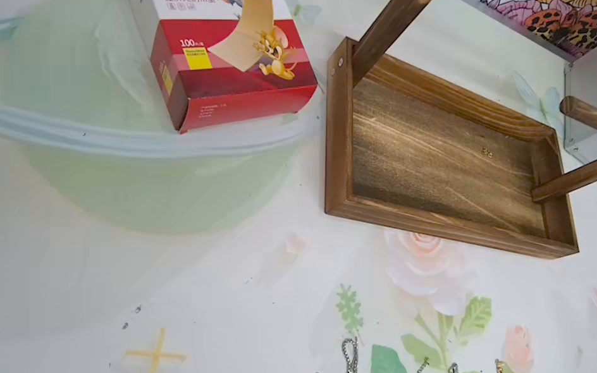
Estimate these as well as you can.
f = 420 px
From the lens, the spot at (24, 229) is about 28.3 cm away.
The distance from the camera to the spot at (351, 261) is 35.6 cm.
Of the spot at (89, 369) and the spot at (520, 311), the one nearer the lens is the spot at (89, 369).
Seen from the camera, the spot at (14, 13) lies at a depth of 32.7 cm.
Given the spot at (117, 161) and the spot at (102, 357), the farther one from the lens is the spot at (117, 161).
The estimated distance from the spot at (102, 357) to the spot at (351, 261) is 18.2 cm.
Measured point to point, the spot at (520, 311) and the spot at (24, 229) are 42.2 cm apart.
